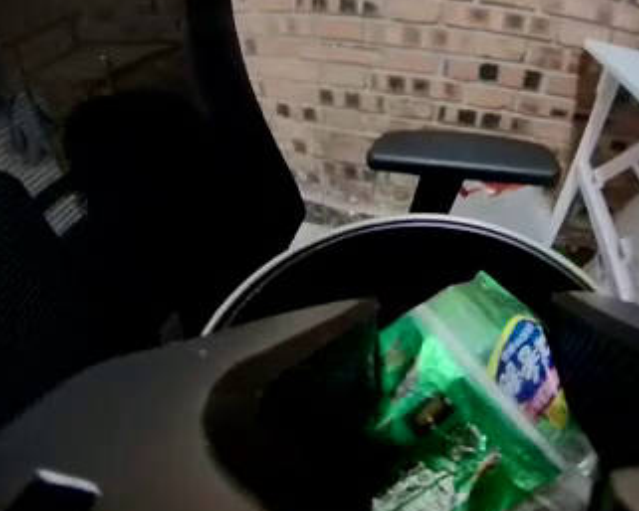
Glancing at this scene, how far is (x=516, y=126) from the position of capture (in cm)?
52.5

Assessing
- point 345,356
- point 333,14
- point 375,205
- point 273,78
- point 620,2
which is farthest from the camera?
point 375,205

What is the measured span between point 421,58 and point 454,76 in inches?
3.34

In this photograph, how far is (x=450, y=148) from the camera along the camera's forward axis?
32.3cm

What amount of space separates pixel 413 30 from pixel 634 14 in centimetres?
46.6

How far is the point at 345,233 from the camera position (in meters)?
0.200

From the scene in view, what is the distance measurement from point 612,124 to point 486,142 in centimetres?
42.8

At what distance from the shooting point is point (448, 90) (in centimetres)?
53.9

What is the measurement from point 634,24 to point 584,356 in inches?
26.40

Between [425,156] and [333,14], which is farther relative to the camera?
[333,14]

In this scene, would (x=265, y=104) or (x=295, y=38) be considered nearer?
(x=295, y=38)

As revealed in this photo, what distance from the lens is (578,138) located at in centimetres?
46.8

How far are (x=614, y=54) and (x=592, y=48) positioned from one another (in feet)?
0.143

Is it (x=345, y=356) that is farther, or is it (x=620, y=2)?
(x=620, y=2)

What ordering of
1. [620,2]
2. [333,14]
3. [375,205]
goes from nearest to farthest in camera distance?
1. [620,2]
2. [333,14]
3. [375,205]

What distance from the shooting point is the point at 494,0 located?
1.150 feet

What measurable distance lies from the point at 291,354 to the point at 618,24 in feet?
2.286

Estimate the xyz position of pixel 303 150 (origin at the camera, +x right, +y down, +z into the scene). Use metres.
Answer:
(-0.058, -0.292, 0.863)

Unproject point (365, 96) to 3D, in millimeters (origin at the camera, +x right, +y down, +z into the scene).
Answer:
(86, -368, 647)

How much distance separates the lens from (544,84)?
1.378 ft

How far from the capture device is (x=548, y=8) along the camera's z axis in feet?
1.003

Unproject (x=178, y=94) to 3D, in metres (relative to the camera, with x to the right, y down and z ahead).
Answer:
(-0.134, -0.128, 0.254)

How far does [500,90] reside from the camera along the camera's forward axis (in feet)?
1.577
